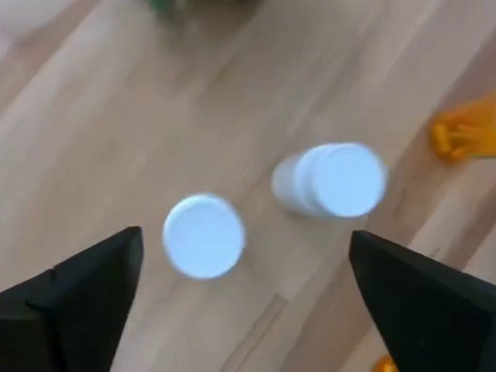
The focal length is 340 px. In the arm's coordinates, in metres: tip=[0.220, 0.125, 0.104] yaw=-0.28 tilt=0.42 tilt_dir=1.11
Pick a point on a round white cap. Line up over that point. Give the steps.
Round white cap: pixel (204, 227)
Spot straight below the gripper: (237, 237)
Gap right in the image ≈ -0.015 m
Gap up in the image ≈ 0.004 m
Image right, in the arm's axes = (cos(yaw), sin(yaw)) = (cos(-0.28), sin(-0.28)) = (0.961, -0.276)
Image up, in the arm's axes = (-sin(yaw), cos(yaw)) = (0.276, 0.961)
Move = gap right × image right + gap up × image up = -0.015 × (0.961, -0.276) + 0.004 × (0.276, 0.961) = (-0.013, 0.008) m
Goal = tip + move = (0.220, 0.125) + (-0.013, 0.008) = (0.207, 0.133) m
Length of the move = √((-0.013)² + 0.008²) = 0.015 m
Lined up already (within 0.02 m)? 0.015 < 0.02, so yes
